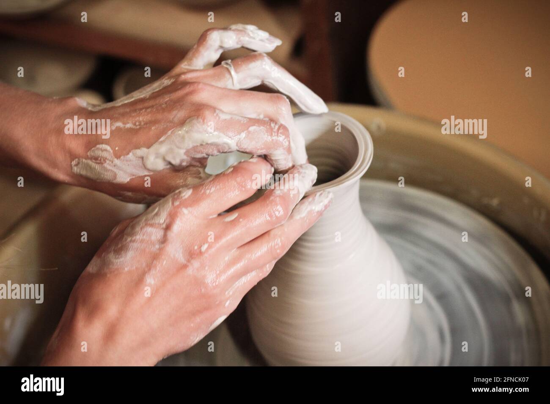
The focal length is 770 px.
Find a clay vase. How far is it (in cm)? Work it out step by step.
Pixel: (332, 270)
Edge pixels: (325, 364), (343, 116)
Span in the image = sqrt((343 - 325)^2 + (364 - 116)^2) = 249 px
True span ≈ 16.5 cm
Distance from the camera = focal length * true span / span in the image = 770 * 16.5 / 249 = 51.0 cm
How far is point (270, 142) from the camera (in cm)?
46.1
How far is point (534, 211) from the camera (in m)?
0.564
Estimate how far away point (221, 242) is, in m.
0.454
